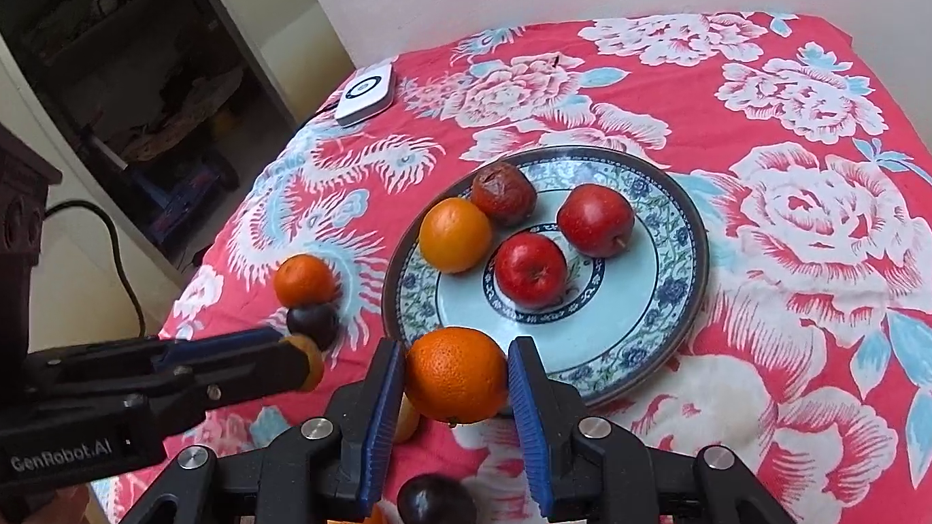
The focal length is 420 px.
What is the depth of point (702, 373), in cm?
13.1
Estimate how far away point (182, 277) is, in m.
1.071
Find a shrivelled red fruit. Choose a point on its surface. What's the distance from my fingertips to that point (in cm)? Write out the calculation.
Where the fingertips would meet: at (462, 358), depth: about 12.9 cm
Shrivelled red fruit: at (505, 194), depth: about 19.5 cm
Ahead = object depth - fingertip depth = 19.5 - 12.9 = 6.6 cm
Right of the fingertips: about 2.1 cm
Down from the fingertips: about -5.9 cm
Total distance = sqrt(ahead^2 + right^2 + down^2) = sqrt(6.6^2 + 2.1^2 + (-5.9)^2) = 9.1 cm
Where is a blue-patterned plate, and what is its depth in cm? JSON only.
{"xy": [626, 311], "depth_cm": 15.8}
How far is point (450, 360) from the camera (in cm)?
11.6
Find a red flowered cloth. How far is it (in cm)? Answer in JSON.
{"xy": [765, 102], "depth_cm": 20.8}
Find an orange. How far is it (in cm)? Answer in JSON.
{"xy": [456, 369], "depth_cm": 11.5}
